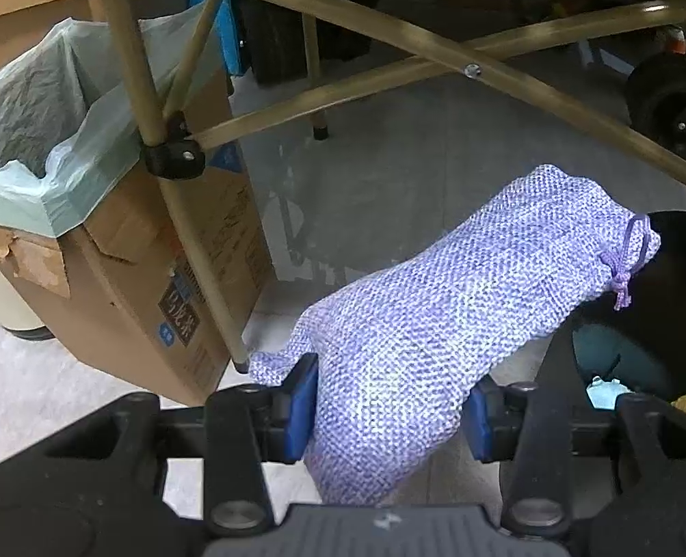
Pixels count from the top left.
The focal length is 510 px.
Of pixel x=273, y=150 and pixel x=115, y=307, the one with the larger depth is pixel x=273, y=150.
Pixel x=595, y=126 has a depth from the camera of 0.25m.
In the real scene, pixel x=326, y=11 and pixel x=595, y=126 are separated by 0.16m, point to point.
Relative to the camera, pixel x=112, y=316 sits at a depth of 0.40m.
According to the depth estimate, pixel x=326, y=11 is 0.23m from the camera.
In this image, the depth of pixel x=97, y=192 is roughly 0.31m.
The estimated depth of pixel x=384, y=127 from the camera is 0.84m.
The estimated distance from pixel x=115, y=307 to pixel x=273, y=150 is 0.50m.
